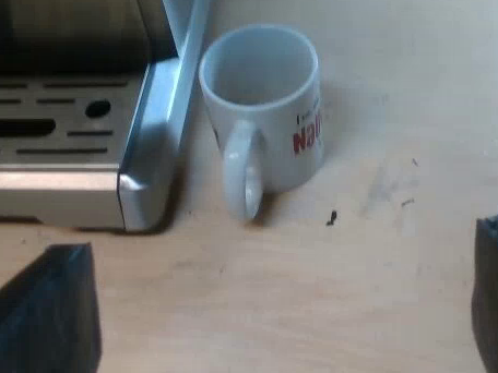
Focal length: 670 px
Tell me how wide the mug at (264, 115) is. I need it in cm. 7.8 centimetres.
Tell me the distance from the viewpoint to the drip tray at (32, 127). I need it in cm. 49.4 centimetres.
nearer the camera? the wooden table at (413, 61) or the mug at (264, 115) The mug.
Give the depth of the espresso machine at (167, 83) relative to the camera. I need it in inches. 20.2 inches.
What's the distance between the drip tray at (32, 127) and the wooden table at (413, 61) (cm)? 31.6 centimetres.
